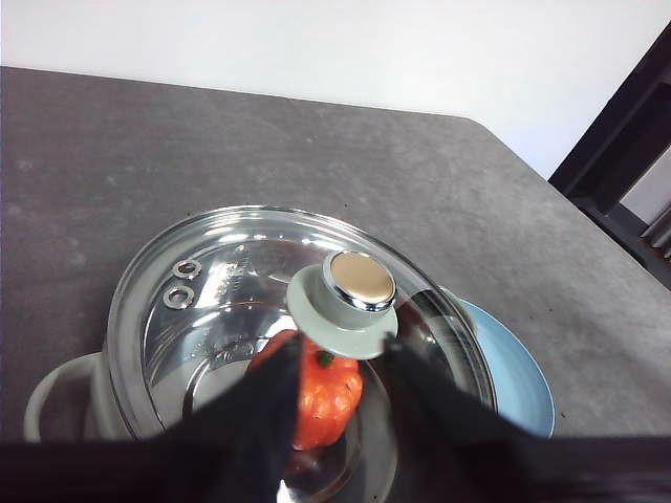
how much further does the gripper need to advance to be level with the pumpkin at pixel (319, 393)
About 14.2 centimetres, forward only.
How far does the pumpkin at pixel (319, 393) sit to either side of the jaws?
Looks like 1.6 centimetres left.
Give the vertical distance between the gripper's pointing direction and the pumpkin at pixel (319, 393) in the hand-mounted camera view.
Go 12.2 centimetres down.
